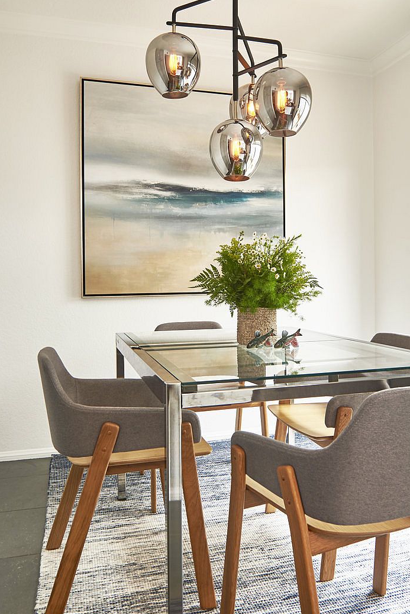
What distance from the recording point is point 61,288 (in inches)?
135

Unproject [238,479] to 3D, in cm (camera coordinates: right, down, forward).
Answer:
(9, 46, 142)

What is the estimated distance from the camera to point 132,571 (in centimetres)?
192

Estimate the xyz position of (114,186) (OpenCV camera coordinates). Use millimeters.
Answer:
(-564, -747, 3493)

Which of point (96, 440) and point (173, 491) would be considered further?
point (96, 440)

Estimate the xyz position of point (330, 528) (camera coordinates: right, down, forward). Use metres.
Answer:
(0.29, 0.52, 1.24)

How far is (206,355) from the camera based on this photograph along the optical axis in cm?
181

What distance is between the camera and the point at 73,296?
3459 millimetres

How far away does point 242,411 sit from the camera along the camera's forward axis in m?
3.43

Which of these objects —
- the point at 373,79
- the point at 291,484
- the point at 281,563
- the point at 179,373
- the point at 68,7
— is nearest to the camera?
the point at 291,484

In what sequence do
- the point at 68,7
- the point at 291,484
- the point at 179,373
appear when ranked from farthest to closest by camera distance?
the point at 68,7 → the point at 179,373 → the point at 291,484

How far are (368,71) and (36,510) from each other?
3652 millimetres

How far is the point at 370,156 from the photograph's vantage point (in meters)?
4.08

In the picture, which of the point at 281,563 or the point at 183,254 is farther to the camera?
the point at 183,254

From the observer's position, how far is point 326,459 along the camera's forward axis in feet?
3.78

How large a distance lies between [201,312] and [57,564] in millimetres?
2005

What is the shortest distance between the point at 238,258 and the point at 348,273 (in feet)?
7.06

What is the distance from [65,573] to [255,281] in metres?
1.15

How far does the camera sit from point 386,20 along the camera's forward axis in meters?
3.36

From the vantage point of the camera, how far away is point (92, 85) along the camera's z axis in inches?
136

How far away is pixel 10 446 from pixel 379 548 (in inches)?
94.6

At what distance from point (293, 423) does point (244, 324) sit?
19.7 inches

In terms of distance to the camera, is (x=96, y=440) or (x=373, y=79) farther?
(x=373, y=79)
